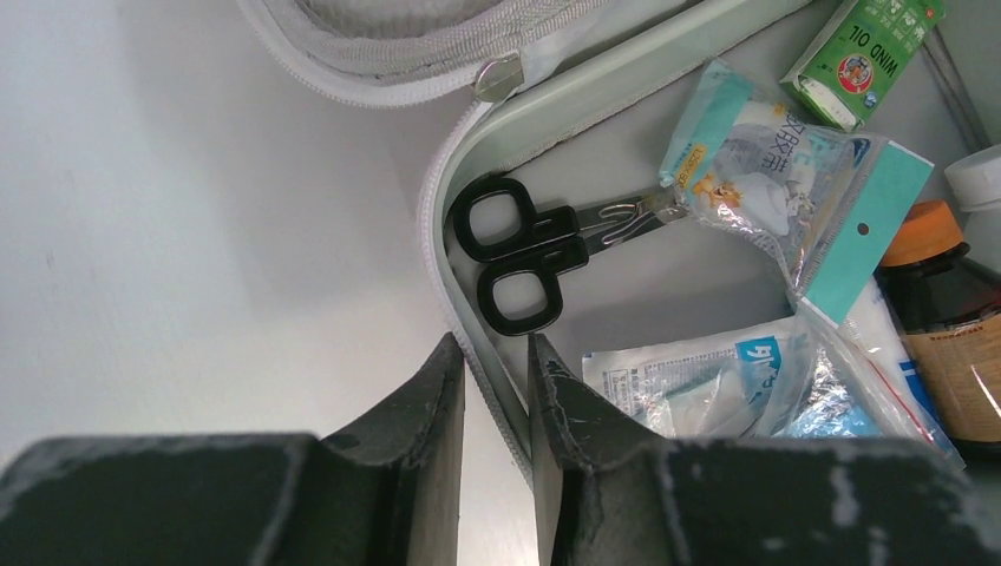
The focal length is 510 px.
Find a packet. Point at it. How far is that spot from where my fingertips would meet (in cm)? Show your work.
Where the fingertips would meet: at (497, 346), depth ≈ 14.9 cm
Packet: at (793, 183), depth ≈ 19.1 cm
Ahead = object depth - fingertip depth = 19.1 - 14.9 = 4.2 cm
Right of the fingertips ≈ 11.1 cm
Down from the fingertips ≈ -5.7 cm
Distance = √(ahead² + right² + down²) = √(4.2² + 11.1² + (-5.7)²) = 13.2 cm
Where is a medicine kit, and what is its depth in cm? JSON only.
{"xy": [616, 53], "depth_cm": 14.7}
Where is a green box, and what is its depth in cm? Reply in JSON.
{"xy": [845, 71], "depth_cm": 19.5}
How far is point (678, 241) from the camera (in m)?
0.208
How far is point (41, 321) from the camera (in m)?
0.195
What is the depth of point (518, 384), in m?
0.207
